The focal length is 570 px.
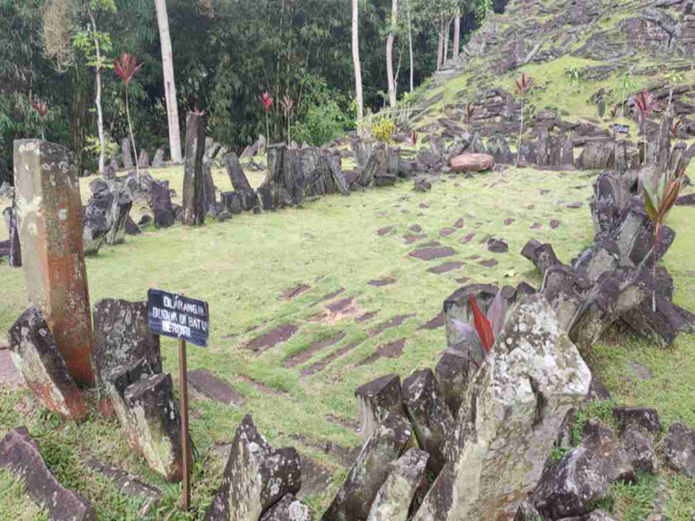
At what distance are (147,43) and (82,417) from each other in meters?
18.1

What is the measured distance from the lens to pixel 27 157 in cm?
328

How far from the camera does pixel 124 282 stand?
5.73 metres

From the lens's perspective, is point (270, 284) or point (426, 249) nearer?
point (270, 284)

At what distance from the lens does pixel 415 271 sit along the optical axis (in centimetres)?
603

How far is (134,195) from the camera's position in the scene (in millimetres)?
9178

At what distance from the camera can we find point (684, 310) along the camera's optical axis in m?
4.34

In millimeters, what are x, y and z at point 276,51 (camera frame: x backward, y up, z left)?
(-19813, 7271, 2471)

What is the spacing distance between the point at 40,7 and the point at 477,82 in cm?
1722

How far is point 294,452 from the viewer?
2230mm

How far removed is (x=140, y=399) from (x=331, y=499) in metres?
1.01

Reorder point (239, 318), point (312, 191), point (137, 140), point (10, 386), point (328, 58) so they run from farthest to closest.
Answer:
point (328, 58) > point (137, 140) > point (312, 191) > point (239, 318) > point (10, 386)

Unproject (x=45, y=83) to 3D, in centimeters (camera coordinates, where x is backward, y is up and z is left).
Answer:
(-1545, 479, 817)

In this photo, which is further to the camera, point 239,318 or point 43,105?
point 43,105

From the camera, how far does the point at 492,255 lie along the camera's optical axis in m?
6.38

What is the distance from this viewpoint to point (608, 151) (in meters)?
11.4

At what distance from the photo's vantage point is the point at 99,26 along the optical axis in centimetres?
1567

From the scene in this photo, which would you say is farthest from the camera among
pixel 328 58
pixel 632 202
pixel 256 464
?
pixel 328 58

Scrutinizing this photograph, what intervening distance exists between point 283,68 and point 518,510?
20208 mm

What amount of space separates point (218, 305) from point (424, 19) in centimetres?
2755

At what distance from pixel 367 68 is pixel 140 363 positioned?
2613 cm

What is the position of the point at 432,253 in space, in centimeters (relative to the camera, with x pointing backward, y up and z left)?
(-665, 9, -100)
